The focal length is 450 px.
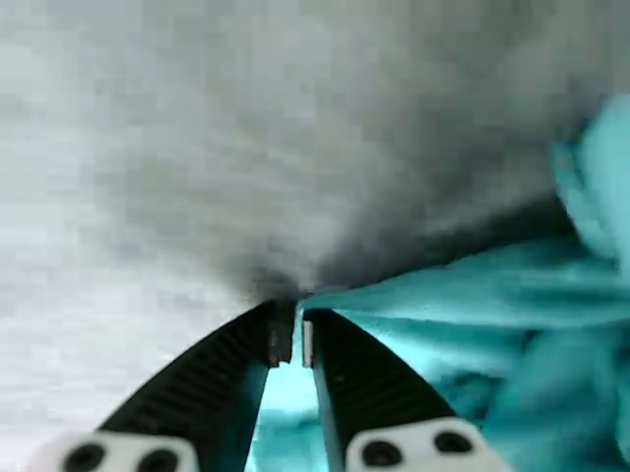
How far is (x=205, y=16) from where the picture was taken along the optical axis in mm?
73

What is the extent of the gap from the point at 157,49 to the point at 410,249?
0.257ft

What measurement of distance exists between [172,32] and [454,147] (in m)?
0.061

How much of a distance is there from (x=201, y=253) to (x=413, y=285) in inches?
2.29

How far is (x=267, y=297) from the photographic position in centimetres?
12.6

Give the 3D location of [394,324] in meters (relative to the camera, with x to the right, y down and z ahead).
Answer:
(0.029, 0.030, 0.143)

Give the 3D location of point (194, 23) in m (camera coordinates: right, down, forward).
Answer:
(-0.018, -0.034, 0.074)

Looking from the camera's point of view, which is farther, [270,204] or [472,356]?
[472,356]

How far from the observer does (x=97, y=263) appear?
0.111m

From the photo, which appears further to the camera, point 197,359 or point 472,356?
point 472,356

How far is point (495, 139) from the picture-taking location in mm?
98

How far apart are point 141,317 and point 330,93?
84mm

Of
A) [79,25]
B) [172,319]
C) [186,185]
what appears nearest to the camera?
[79,25]

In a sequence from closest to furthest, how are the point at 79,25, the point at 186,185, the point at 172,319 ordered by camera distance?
1. the point at 79,25
2. the point at 186,185
3. the point at 172,319

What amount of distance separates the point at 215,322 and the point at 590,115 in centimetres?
10.8

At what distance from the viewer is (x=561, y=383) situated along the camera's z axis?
0.153m

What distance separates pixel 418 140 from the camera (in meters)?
0.095

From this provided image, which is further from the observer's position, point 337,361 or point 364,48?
point 337,361

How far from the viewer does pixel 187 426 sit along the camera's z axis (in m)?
0.082

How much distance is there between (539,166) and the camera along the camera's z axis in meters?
0.106

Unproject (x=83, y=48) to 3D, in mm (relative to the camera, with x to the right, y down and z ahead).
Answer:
(-38, -31, 77)

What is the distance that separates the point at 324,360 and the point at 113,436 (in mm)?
47

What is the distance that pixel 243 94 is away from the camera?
8.3 cm
